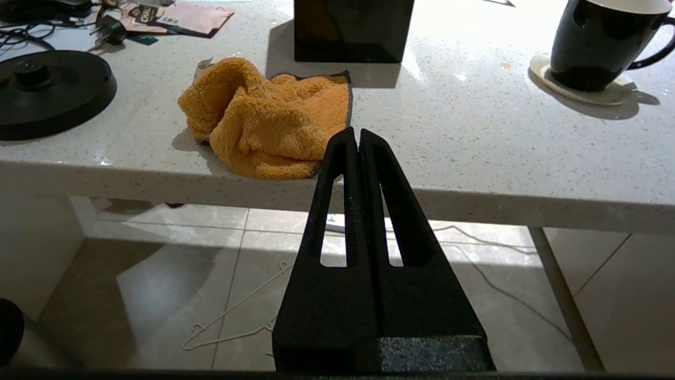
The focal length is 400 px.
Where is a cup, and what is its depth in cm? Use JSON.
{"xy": [615, 15], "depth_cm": 38.8}
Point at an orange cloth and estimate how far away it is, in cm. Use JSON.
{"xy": [266, 120], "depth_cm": 29.9}
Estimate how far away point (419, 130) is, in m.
0.387
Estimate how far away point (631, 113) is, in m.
0.426
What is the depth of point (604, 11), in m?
0.392
